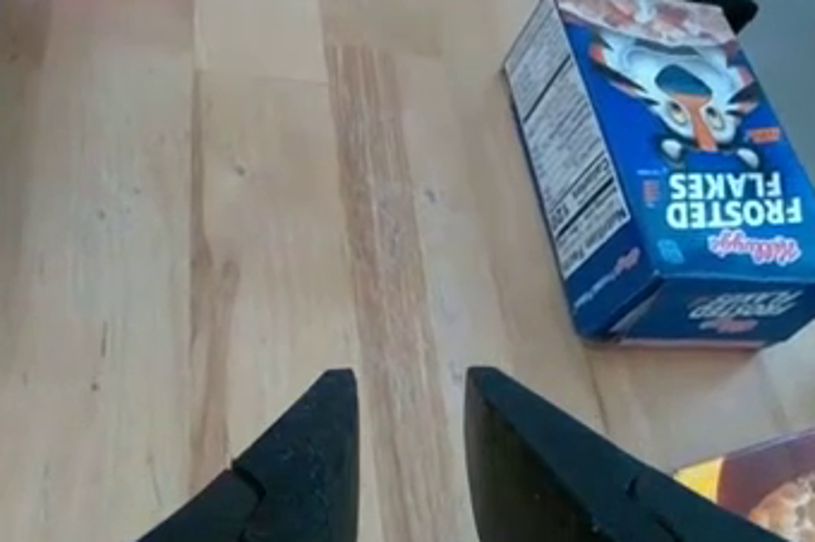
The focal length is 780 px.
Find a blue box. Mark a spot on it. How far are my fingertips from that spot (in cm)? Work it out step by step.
Where the fingertips would meet: pixel (406, 395), depth ≈ 11.0 cm
Blue box: pixel (698, 248), depth ≈ 21.6 cm
Ahead = object depth − fingertip depth = 21.6 − 11.0 = 10.6 cm
Right of the fingertips ≈ 9.1 cm
Down from the fingertips ≈ -2.2 cm
Straight-line distance = √(ahead² + right² + down²) = √(10.6² + 9.1² + (-2.2)²) = 14.1 cm
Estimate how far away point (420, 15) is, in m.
0.304
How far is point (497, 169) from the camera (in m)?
0.270
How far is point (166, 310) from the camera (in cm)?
20.7
